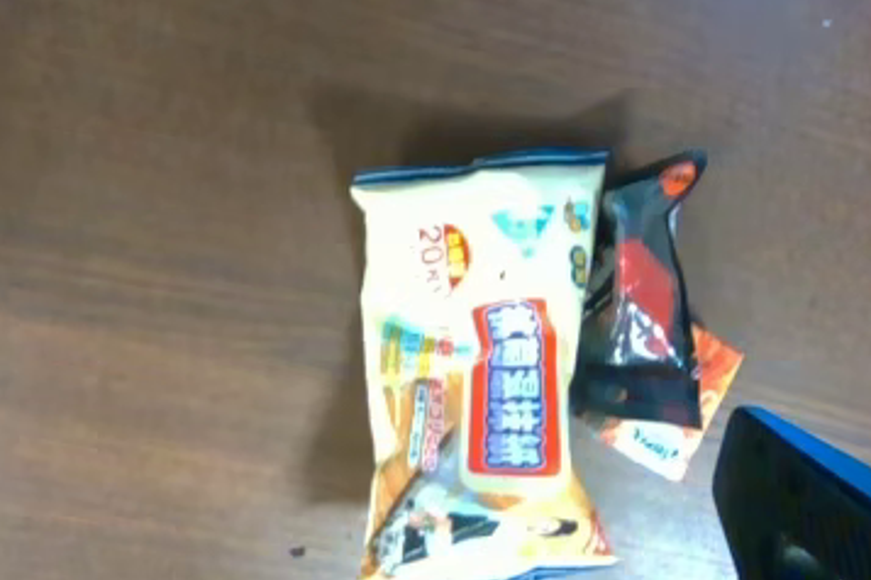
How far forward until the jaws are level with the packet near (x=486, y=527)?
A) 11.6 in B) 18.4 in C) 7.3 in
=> C) 7.3 in
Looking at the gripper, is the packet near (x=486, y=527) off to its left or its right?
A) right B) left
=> A) right
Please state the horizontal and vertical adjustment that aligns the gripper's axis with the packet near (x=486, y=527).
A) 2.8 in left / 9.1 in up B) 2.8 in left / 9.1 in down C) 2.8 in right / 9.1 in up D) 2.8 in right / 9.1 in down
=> D) 2.8 in right / 9.1 in down
